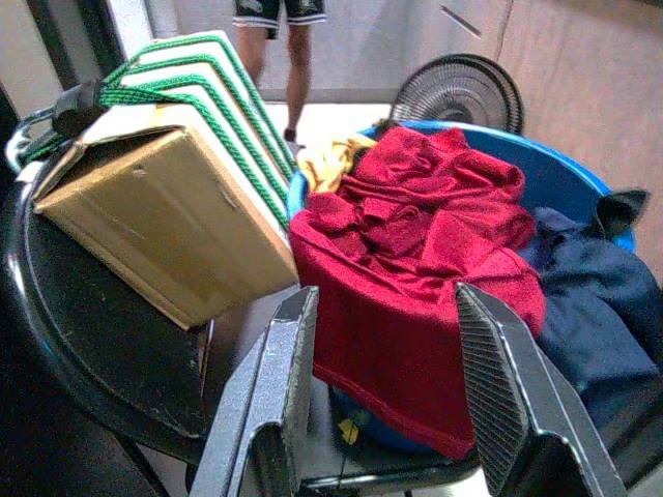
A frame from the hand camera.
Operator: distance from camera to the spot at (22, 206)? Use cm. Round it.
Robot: 27 cm
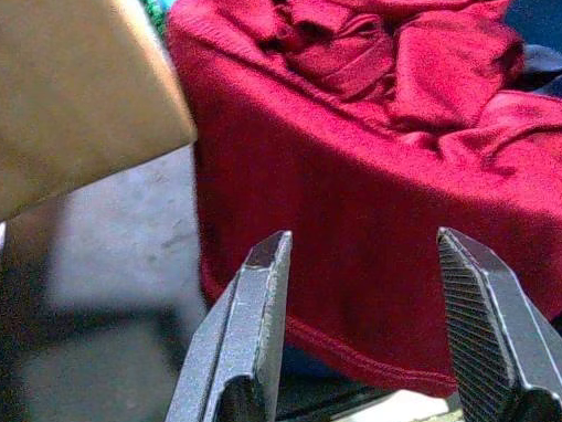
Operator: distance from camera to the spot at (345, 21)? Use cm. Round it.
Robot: 25 cm
